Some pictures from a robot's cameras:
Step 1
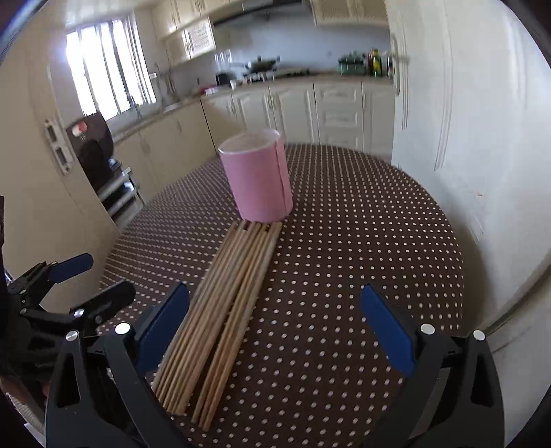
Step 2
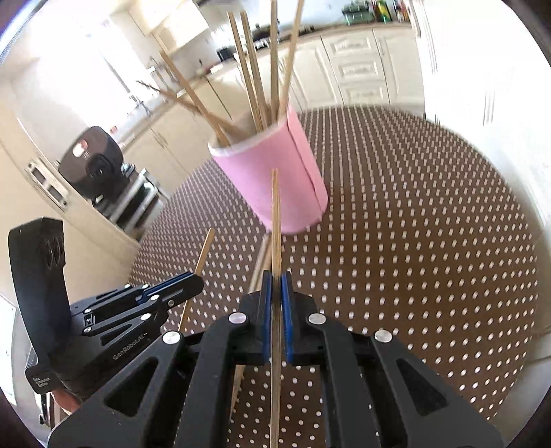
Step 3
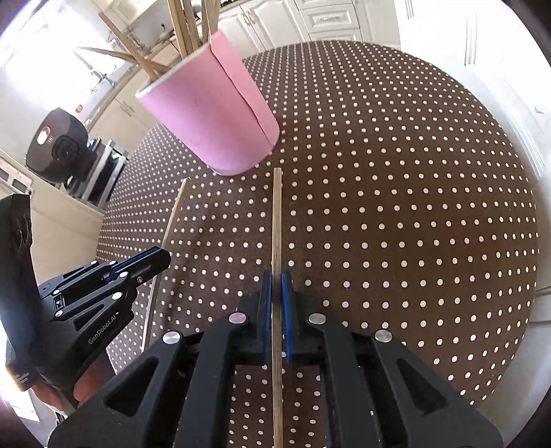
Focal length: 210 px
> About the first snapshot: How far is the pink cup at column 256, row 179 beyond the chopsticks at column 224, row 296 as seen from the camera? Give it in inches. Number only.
1.3
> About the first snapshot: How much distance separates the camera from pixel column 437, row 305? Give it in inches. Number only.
6.2
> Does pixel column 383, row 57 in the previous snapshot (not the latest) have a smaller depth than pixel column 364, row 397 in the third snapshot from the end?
Nope
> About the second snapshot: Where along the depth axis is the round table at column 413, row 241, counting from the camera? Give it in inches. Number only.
6.1
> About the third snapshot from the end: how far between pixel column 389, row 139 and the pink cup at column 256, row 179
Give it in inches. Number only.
65.0
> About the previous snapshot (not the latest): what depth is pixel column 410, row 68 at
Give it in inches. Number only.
37.0
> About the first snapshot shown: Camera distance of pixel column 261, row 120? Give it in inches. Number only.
68.9
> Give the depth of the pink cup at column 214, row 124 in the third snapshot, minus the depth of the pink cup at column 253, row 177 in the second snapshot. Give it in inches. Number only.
-1.3
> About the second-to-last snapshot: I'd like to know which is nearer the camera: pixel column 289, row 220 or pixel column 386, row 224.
pixel column 386, row 224
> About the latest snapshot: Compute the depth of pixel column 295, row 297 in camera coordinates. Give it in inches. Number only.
3.6
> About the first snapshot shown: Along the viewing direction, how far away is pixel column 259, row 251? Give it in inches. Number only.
9.9
